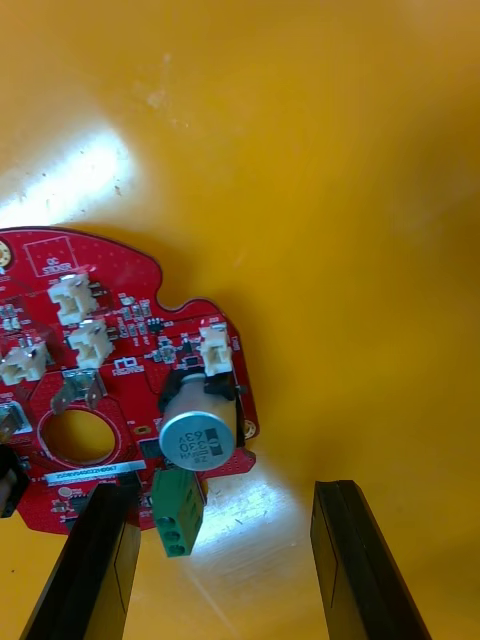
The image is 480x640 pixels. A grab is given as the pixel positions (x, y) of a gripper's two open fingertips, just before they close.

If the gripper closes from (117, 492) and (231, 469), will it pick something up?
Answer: Yes

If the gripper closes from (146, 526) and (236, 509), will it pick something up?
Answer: Yes

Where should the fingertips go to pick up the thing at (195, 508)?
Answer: [[125, 511], [241, 487]]

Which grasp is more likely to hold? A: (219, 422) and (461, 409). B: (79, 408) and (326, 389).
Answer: B

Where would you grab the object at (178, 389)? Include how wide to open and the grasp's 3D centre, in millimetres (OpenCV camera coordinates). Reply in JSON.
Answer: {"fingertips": [[113, 405], [288, 381]], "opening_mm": 41, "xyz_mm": [-7, 19, 89]}

